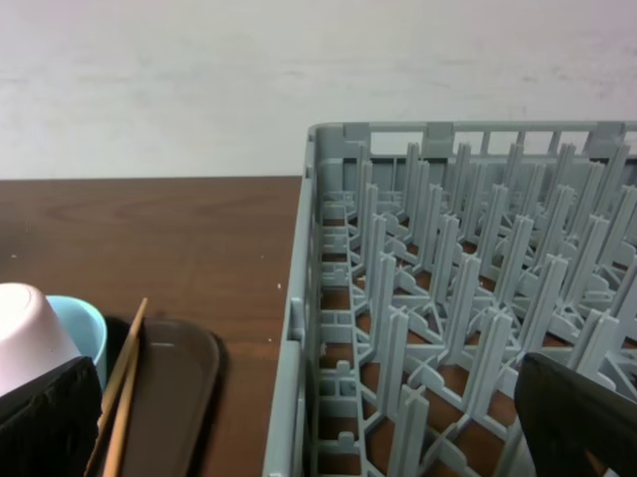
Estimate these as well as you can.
[INFO] est. distance the chopsticks at pixel <120, 419> to the point at <20, 157>: 508 millimeters
[INFO] farthest of the chopsticks at pixel <120, 419> and the point at <248, 59>: the point at <248, 59>
[INFO] sensor-to-point at <20, 157> distance: 602 millimeters
